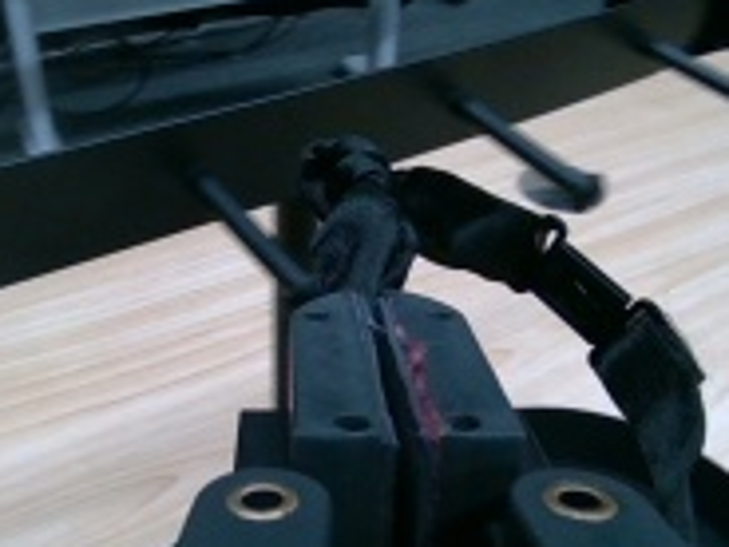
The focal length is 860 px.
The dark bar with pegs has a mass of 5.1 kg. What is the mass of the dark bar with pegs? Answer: The dark bar with pegs has a mass of 5.1 kg.
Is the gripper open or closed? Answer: The gripper is closed or nearly closed, with only a thin gap between its jaws.
Say whether the rack @ (41, 208) sits closer to the lens than the spot at (188, 338) does. Answer in JSON. Answer: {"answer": true}
Checking: how far is the spot at (604, 160) from my camera right now? In meters, please. Answer in JSON. Answer: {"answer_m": 0.531}
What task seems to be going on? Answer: Hanging a strapped item on a peg or taking it off
How far away from the viewer does the spot at (124, 477) sit? In meters, please. Answer in JSON. Answer: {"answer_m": 0.329}
Find the distance between the spot at (263, 120) and the camera. In meters, please. Answer in JSON. Answer: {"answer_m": 0.160}
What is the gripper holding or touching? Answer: A black fabric strap
